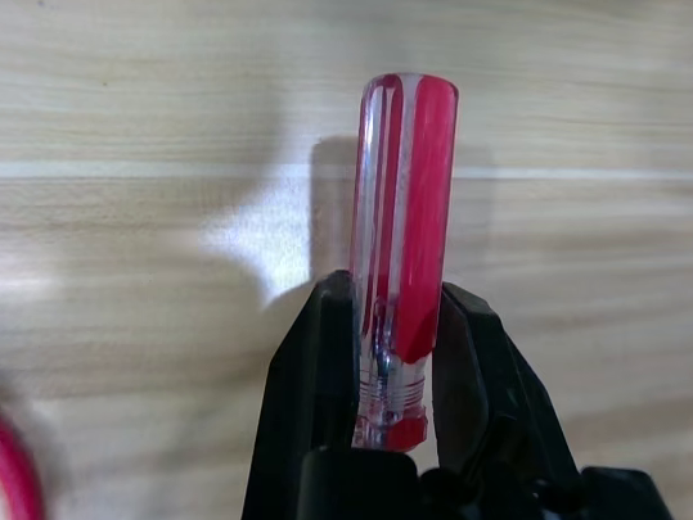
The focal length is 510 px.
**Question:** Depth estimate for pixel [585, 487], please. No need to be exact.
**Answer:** 0.06 meters

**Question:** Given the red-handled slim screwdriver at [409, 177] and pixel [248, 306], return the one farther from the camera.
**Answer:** pixel [248, 306]

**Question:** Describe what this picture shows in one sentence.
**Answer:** A black gripper holds a screwdriver with a clear and red striped handle above a light wood-grain surface, with part of a red object at the lower left edge.

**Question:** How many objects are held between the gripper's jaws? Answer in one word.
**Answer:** One

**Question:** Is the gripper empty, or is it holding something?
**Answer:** Holding something

